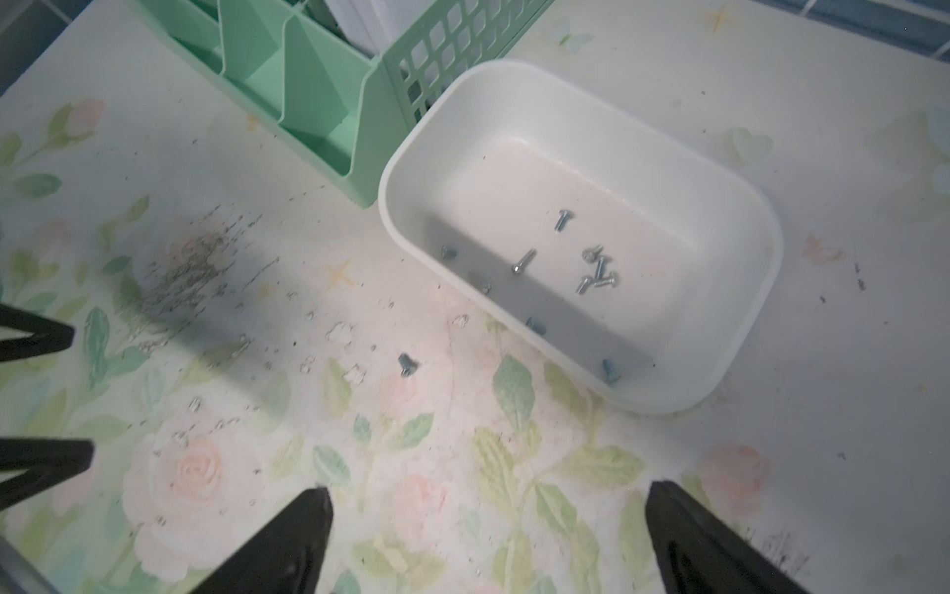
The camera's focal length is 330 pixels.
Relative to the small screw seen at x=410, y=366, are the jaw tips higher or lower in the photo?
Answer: lower
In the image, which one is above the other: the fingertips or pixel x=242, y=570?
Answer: the fingertips
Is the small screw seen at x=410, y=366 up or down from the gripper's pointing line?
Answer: down
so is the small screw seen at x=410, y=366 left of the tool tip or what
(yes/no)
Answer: yes
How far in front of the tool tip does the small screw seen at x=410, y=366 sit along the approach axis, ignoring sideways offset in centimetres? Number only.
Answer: 15.7
